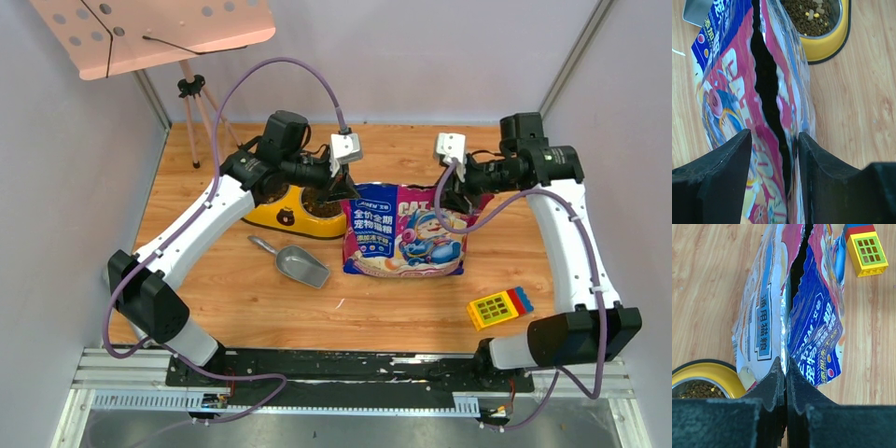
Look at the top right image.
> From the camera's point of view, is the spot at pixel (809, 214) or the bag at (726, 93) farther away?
The bag at (726, 93).
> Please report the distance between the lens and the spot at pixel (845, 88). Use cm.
~45.7 centimetres.
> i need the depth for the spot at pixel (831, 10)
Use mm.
~437 millimetres.
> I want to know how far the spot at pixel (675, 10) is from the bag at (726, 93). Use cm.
~33.4 centimetres.
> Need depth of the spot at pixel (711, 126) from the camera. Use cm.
~25.3 centimetres.
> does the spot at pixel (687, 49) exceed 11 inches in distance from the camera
Yes.
